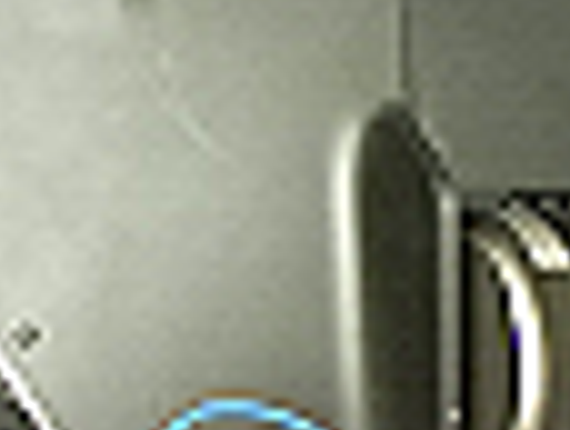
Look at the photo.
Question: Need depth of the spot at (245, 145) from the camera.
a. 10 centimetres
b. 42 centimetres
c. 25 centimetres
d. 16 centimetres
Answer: b.

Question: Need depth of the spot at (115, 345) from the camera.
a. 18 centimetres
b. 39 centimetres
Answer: b.

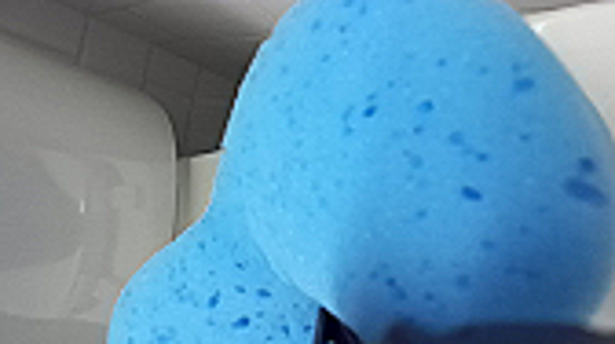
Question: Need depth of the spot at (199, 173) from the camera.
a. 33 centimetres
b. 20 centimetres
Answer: a.

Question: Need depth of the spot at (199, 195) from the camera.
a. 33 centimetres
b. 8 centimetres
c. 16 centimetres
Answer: a.

